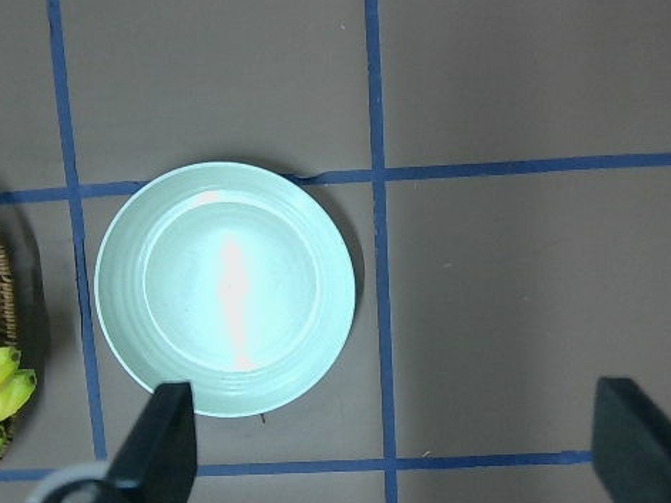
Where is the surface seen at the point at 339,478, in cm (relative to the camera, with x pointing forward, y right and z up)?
(55.0, 0.4, -18.5)

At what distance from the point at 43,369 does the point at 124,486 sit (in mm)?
486

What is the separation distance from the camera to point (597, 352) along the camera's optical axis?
0.52 meters

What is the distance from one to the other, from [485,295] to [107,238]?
0.958 feet

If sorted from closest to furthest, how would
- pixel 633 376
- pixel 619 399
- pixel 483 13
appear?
pixel 619 399 < pixel 483 13 < pixel 633 376

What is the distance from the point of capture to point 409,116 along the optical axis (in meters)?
0.50

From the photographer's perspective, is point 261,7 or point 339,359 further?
point 339,359

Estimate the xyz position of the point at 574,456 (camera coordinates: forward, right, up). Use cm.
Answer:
(53.8, 19.2, -16.5)

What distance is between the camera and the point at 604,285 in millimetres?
513

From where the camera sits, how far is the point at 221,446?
0.55 metres

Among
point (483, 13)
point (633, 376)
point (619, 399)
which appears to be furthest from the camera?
point (633, 376)

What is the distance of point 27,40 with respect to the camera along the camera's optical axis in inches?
19.86

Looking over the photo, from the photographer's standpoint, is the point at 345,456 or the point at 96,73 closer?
the point at 96,73

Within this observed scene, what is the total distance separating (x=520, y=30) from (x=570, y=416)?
0.30 metres

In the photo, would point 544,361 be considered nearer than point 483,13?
No

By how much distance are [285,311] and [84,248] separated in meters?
0.17

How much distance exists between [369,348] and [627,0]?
324 millimetres

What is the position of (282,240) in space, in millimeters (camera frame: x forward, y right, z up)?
(514, -41, 9)

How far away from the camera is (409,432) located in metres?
0.54

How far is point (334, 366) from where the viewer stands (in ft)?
1.75

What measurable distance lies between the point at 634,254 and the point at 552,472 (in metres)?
0.19

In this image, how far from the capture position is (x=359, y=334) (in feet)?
1.74

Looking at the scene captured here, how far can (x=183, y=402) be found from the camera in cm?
13.6
